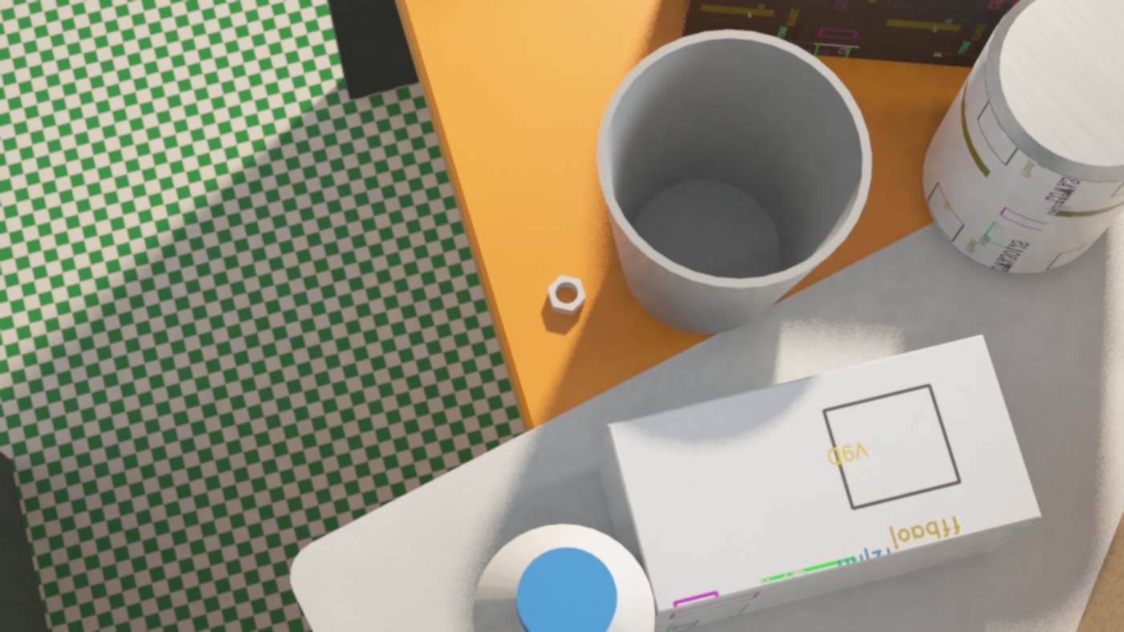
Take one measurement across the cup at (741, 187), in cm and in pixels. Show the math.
Physical size ≈ 9.6 cm
Endpoints: (701, 33), (772, 304)
Size in the image = sqrt((772 - 701)^2 + (304 - 33)^2) = 280 px
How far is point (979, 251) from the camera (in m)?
0.718
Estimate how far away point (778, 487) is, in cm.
63.3
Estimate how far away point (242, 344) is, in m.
1.458
